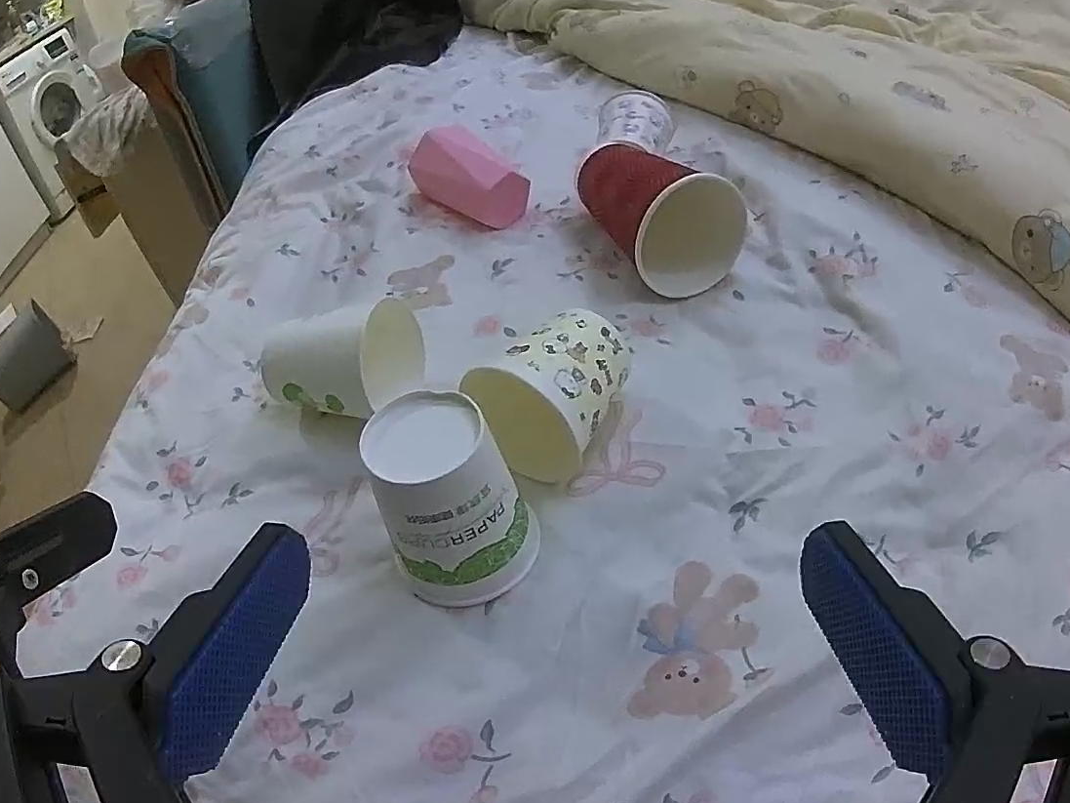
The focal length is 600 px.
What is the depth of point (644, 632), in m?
0.238
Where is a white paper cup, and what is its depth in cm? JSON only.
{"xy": [456, 516], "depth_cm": 22.8}
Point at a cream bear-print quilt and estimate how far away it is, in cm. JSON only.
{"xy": [618, 767], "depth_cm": 19.2}
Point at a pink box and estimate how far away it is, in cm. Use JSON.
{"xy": [461, 173], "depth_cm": 45.9}
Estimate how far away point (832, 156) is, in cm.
45.8
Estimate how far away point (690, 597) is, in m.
0.248
